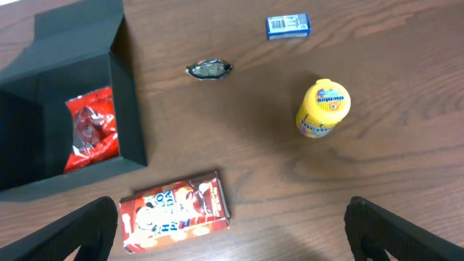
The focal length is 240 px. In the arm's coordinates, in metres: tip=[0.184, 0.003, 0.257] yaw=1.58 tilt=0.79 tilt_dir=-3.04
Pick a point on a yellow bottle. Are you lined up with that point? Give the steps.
Yellow bottle: pixel (324, 109)
Spot straight below the gripper: (248, 217)
Offset right in the image ≈ 0.100 m
Offset up in the image ≈ 0.127 m
Image right, in the arm's axes = (cos(yaw), sin(yaw)) = (cos(1.58), sin(1.58)) = (-0.009, 1.000)
Image up, in the arm's axes = (-sin(yaw), cos(yaw)) = (-1.000, -0.009)
Move = offset right · image right + offset up · image up = 0.100 · (-0.009, 1.000) + 0.127 · (-1.000, -0.009) = (-0.128, 0.099) m
Goal = tip + move = (0.184, 0.003) + (-0.128, 0.099) = (0.056, 0.102) m
Length of the move = √((-0.128)² + 0.099²) = 0.162 m
Lined up (within 0.02 m)? 0.162 ≥ 0.02, so no
